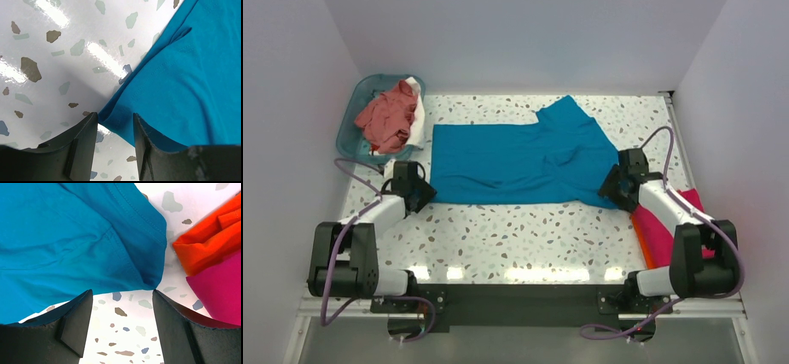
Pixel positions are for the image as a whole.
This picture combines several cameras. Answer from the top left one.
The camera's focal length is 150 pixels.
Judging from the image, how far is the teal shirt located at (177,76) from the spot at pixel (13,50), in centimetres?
Approximately 16.3 centimetres.
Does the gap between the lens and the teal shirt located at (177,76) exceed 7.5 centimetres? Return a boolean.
true
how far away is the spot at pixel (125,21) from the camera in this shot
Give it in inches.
Depth: 5.4 inches.
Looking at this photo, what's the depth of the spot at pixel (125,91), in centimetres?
It's about 15.6 centimetres away.
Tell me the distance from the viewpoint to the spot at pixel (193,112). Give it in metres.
It's about 0.204 metres away.
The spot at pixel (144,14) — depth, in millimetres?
142 millimetres from the camera.
